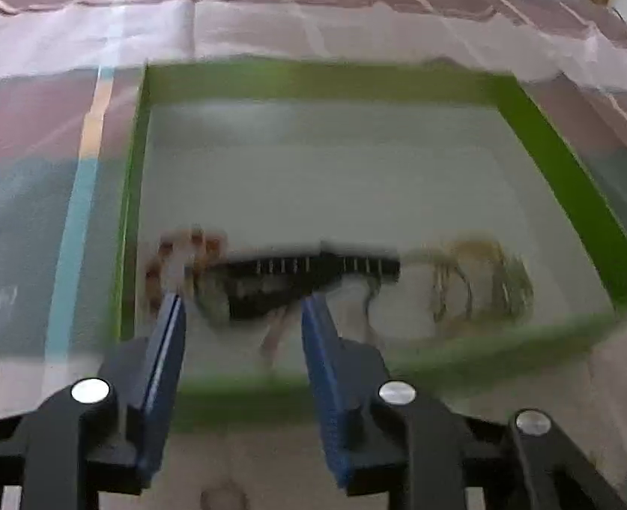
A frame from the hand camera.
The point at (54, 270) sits 241 millimeters from the camera.
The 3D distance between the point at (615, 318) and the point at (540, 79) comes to 383 millimeters.
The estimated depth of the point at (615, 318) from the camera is 202 millimeters.
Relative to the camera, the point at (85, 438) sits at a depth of 66 millimeters.
